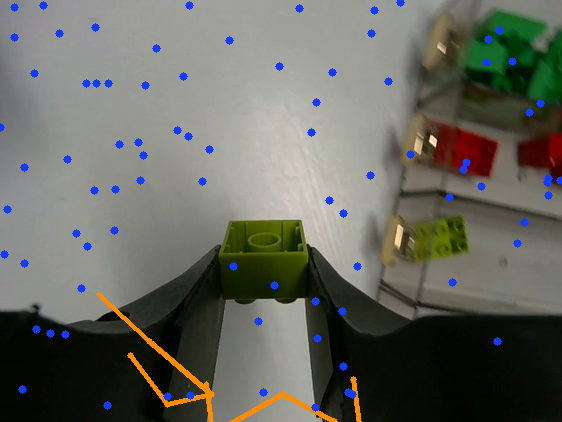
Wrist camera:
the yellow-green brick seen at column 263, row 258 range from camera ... 12.2 cm.
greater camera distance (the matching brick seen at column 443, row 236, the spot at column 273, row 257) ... The matching brick seen at column 443, row 236.
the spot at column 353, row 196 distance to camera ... 29.4 cm.
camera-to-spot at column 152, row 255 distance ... 27.9 cm.
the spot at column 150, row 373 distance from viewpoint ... 6.0 cm.
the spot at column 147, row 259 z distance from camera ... 27.9 cm.
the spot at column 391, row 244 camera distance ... 25.8 cm.
